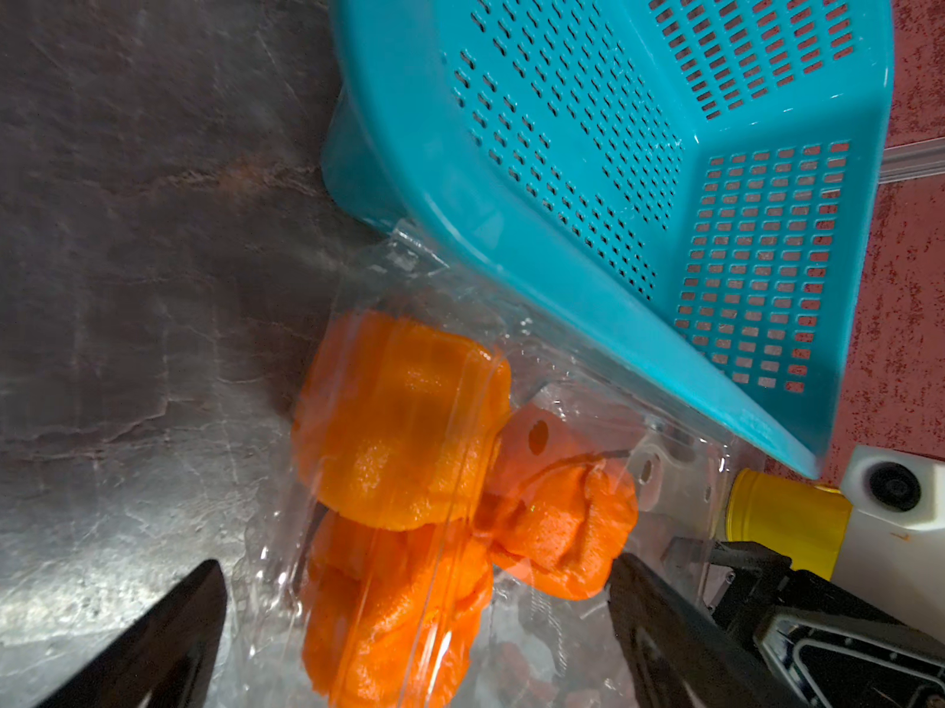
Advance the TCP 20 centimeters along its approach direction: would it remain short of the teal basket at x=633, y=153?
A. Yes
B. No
A
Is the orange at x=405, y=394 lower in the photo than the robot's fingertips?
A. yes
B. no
B
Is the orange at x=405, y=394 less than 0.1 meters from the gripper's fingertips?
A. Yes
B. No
A
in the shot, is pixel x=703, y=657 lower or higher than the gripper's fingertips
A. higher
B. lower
B
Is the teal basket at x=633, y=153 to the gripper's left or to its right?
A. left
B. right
B
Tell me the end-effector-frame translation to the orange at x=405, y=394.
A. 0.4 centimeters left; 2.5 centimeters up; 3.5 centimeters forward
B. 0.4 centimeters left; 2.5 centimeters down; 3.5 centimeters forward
A
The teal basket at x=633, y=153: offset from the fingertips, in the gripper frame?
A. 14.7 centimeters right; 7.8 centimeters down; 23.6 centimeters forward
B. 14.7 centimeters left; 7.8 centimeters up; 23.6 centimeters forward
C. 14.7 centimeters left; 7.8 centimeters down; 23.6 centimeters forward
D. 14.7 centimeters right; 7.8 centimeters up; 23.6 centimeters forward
D
